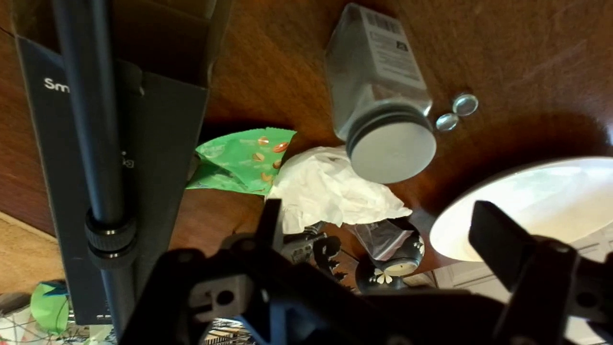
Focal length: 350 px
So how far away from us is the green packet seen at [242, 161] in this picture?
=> Approximately 30.3 centimeters.
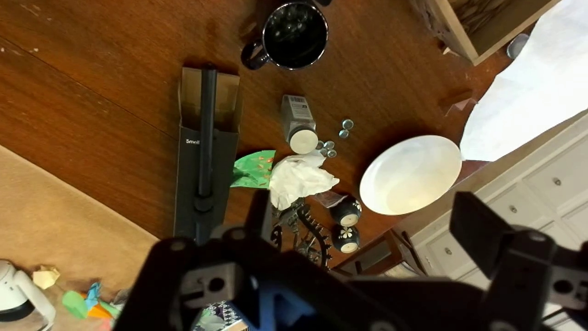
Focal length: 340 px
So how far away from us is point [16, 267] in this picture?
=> Approximately 70.2 centimeters.
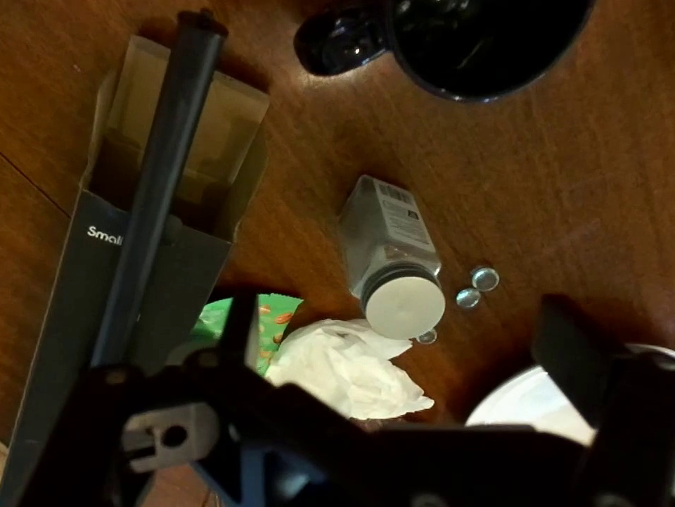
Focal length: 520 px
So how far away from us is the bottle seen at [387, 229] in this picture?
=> Approximately 29.2 centimeters.
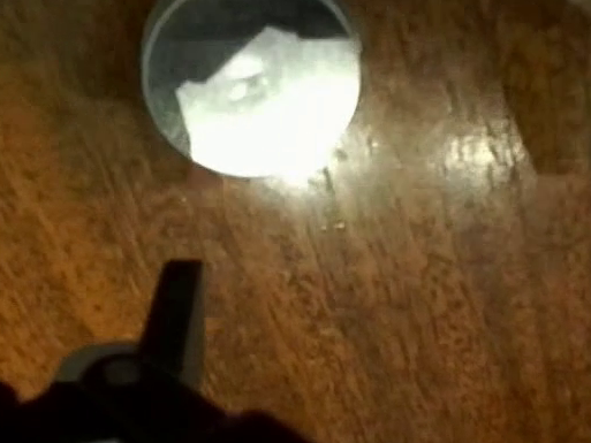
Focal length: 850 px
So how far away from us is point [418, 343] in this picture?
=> Approximately 21.1 centimeters.
